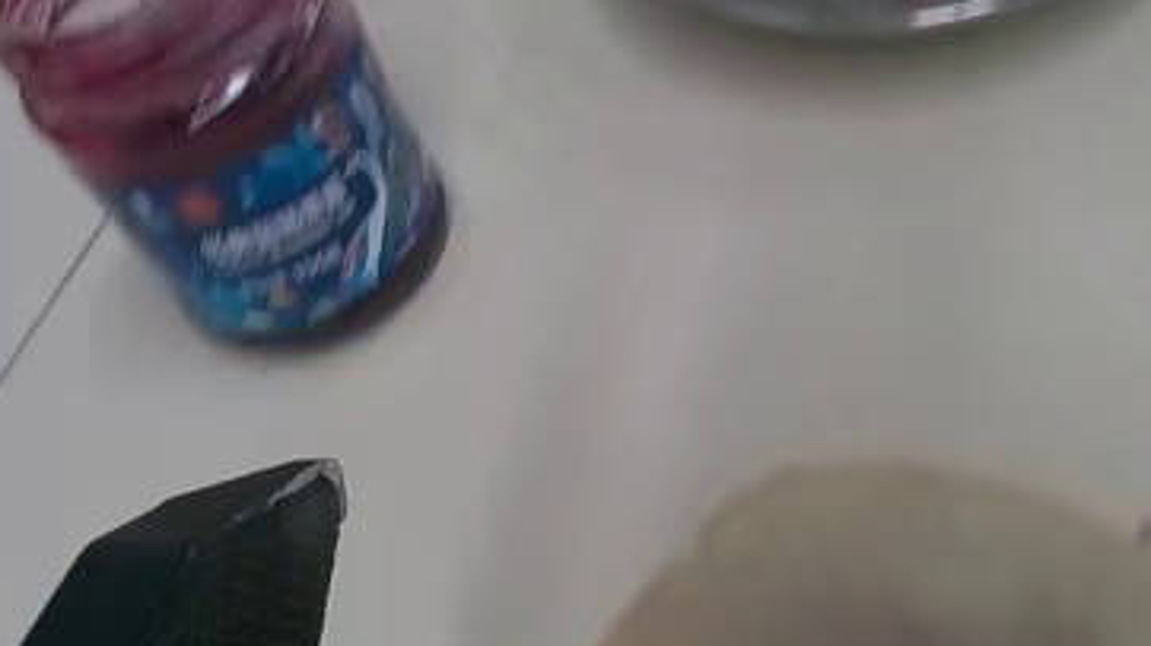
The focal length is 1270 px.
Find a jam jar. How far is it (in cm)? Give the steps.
Pixel: (176, 30)
Edge pixels: (84, 177), (355, 11)
Apparent size = sqrt((355 - 84)^2 + (177 - 11)^2) = 318 px
Real size: about 5.3 cm
Distance = focal length * real size / apparent size = 1270 * 5.3 / 318 = 21.2 cm
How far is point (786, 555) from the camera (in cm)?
18.9
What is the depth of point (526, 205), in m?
0.258
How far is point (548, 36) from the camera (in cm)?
28.7
